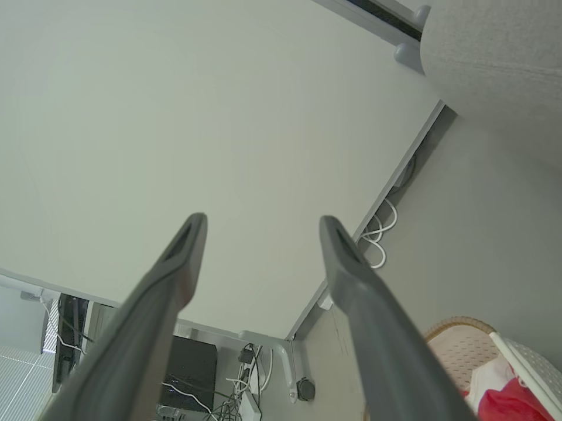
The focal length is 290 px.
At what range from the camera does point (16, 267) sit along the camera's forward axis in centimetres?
78.1

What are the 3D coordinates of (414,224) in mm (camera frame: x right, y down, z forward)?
(344, 37, 755)

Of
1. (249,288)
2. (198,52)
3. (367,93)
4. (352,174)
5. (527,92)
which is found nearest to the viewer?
(527,92)

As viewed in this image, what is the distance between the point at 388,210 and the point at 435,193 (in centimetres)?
16.5

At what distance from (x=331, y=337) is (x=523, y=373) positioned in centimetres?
68.1

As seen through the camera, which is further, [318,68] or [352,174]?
[352,174]

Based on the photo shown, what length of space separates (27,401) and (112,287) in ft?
6.523

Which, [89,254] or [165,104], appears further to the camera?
[89,254]

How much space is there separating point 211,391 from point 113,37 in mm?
1986

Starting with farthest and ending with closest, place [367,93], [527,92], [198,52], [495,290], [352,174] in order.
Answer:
[352,174] → [367,93] → [198,52] → [495,290] → [527,92]

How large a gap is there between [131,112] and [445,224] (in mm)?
759

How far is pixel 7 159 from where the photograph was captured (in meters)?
0.637

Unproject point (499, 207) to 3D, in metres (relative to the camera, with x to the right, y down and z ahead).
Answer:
(0.420, -0.006, 0.562)

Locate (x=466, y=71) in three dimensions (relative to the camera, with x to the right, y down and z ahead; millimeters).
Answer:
(189, -143, 293)

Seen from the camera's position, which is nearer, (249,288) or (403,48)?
(403,48)

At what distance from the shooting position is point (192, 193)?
73.4 centimetres

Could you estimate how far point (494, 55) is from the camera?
9.85 inches

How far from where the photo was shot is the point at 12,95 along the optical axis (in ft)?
1.881

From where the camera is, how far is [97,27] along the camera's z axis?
21.25 inches

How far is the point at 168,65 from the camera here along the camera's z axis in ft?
1.941

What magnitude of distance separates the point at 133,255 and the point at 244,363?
980 mm

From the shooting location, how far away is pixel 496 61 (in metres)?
0.250

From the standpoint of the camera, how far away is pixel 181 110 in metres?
0.638
